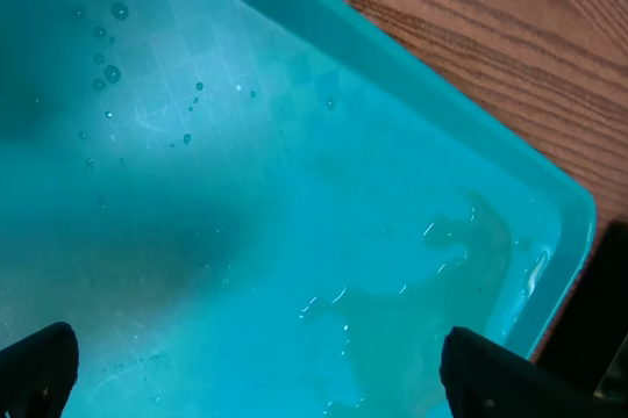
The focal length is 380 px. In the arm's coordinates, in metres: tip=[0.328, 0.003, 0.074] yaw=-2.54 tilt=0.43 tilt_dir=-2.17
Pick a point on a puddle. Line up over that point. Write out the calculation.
Puddle: pixel (433, 292)
Going straight down, the gripper lands at: (186, 234)
Gap right in the image ~ 0.161 m
Gap up in the image ~ -0.064 m
Image right, in the arm's axes = (cos(yaw), sin(yaw)) = (cos(-2.54), sin(-2.54)) = (-0.824, -0.566)
Image up, in the arm's axes = (-sin(yaw), cos(yaw)) = (0.566, -0.824)
Move = gap right * image right + gap up * image up = 0.161 * (-0.824, -0.566) + (-0.064) * (0.566, -0.824) = (-0.169, -0.038) m
New position = tip + move = (0.328, 0.003) + (-0.169, -0.038) = (0.159, -0.035) m
Length of the move = sqrt((-0.169)**2 + (-0.038)**2) = 0.173 m
Lined up already (within 0.02 m)? 0.173 >= 0.02, so no
